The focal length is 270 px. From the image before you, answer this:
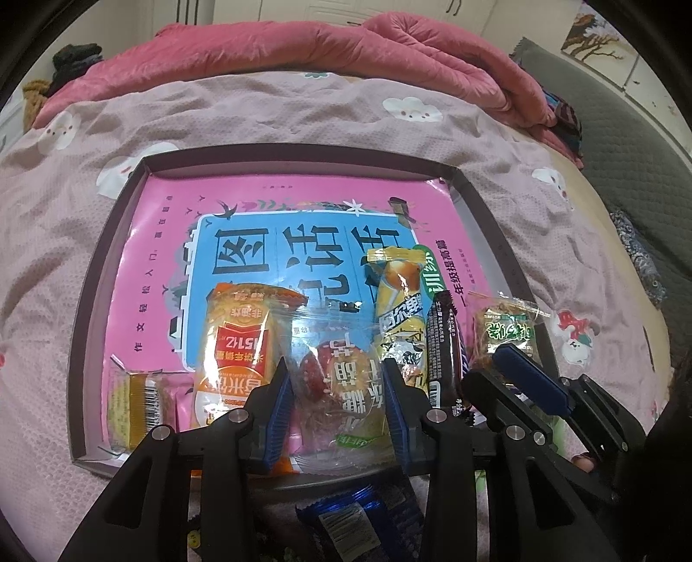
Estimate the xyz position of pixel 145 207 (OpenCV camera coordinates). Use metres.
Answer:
(-0.155, -0.070, 0.161)

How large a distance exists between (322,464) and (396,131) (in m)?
0.326

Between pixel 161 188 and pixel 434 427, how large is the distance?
24.2 cm

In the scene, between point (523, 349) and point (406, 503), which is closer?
point (406, 503)

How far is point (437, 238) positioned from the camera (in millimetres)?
213

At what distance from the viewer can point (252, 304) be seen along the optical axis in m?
0.127

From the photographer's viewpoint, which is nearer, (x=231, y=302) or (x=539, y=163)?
(x=231, y=302)

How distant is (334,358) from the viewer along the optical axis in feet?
0.350

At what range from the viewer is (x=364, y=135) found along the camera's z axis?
24.4 cm

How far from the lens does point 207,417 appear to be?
0.095 metres

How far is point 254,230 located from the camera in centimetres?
17.9

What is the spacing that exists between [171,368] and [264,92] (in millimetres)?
344

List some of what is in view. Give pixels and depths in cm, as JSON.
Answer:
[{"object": "yellow stick packet", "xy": [400, 303], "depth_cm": 14.9}, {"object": "blue packet", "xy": [359, 519], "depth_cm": 9.3}, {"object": "pink-and-blue book cover", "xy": [303, 208], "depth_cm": 19.7}]

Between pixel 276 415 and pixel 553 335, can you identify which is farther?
pixel 553 335

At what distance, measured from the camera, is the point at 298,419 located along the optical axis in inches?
4.28

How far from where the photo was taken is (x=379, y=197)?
222 millimetres

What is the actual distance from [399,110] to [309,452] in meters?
0.419

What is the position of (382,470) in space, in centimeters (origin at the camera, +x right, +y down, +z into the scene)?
(2.0, 8.2, 10.5)
